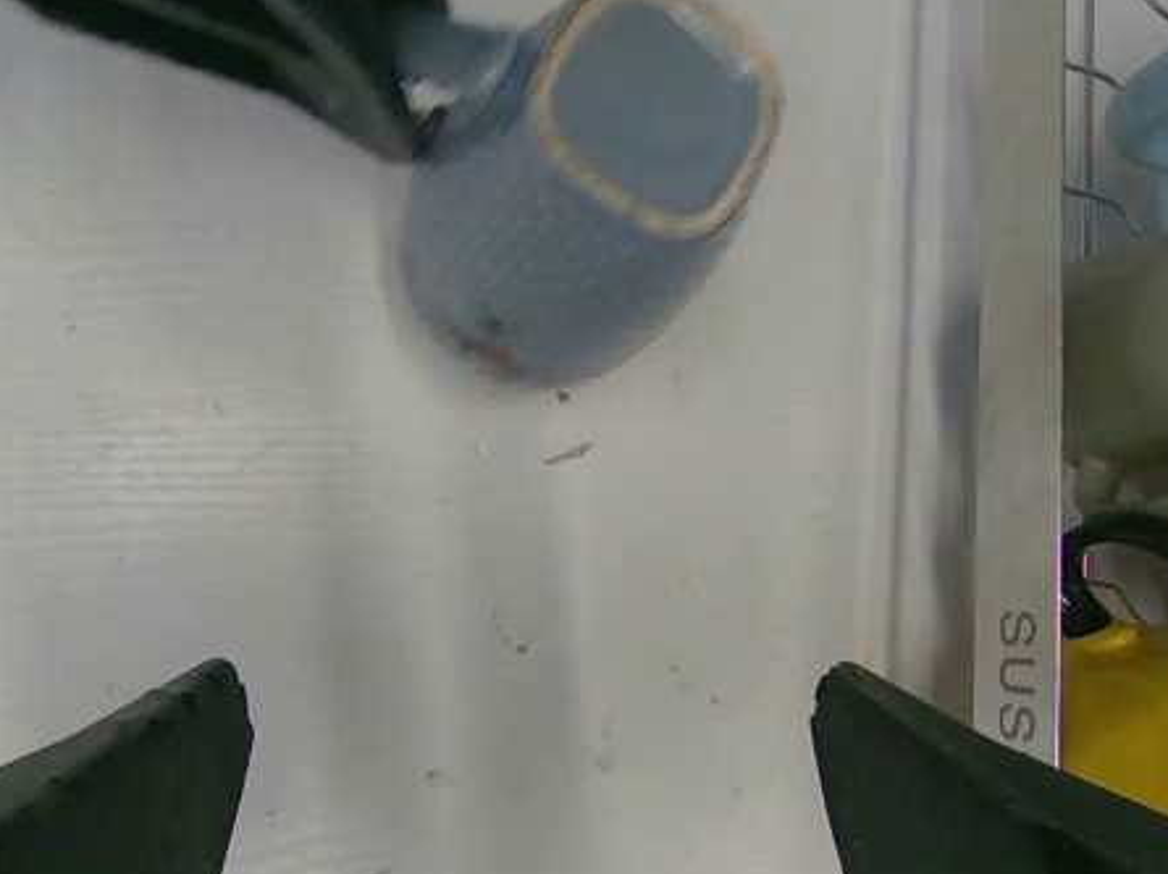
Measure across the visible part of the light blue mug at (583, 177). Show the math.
Actual size ≈ 6.5 cm
Edges: (414, 181), (760, 173)
Apparent size = √((760 - 414)² + (181 - 173)²) = 346 px
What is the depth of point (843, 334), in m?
0.320
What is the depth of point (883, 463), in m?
0.325
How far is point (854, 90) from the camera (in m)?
0.321
